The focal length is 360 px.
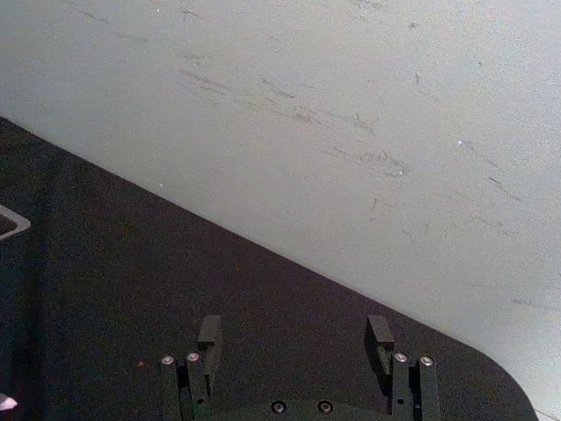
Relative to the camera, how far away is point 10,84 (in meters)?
0.48

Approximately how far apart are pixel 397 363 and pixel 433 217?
0.29 metres

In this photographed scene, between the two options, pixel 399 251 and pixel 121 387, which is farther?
pixel 399 251

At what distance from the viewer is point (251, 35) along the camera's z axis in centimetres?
37.6

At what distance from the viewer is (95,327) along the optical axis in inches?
10.57

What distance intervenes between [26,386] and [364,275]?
0.34 metres

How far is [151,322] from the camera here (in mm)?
291

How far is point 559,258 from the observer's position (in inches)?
14.62

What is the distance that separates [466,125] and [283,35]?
203 mm

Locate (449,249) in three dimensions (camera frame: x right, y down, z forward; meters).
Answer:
(0.188, 0.044, 0.400)

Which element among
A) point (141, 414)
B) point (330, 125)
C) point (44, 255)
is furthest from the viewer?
point (330, 125)

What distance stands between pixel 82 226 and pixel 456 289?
41.4 centimetres

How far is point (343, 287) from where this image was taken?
0.44 meters

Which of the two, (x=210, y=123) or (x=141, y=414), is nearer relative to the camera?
(x=141, y=414)

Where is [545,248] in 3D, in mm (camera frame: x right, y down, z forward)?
(276, 40, 372)

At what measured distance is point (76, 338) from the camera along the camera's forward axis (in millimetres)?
256

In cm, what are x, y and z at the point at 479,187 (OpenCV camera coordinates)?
(20.4, -2.3, 36.8)

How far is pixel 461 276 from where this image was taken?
40.7 centimetres

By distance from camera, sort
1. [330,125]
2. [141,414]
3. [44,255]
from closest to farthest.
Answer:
[141,414], [44,255], [330,125]

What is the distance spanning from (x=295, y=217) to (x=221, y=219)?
98 millimetres

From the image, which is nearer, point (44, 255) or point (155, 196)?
point (44, 255)

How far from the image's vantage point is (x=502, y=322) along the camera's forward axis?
1.356ft

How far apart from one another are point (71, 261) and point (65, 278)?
0.075ft
